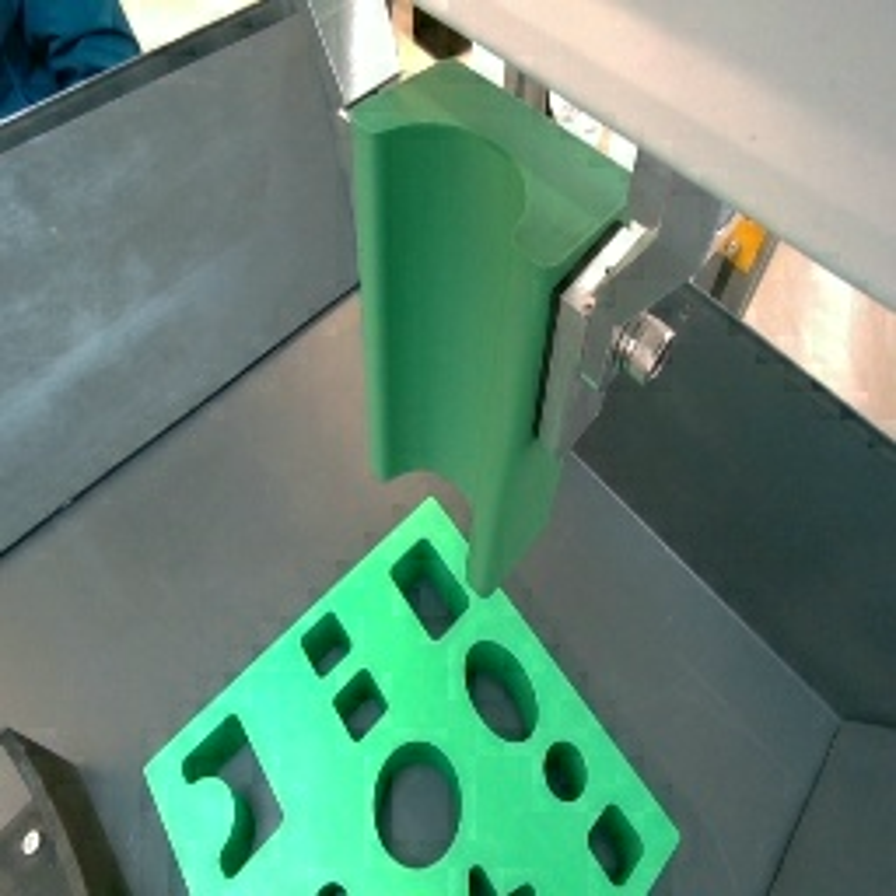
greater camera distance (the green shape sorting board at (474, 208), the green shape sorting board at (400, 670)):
The green shape sorting board at (400, 670).
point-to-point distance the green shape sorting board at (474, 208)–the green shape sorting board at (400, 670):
27.0 centimeters.
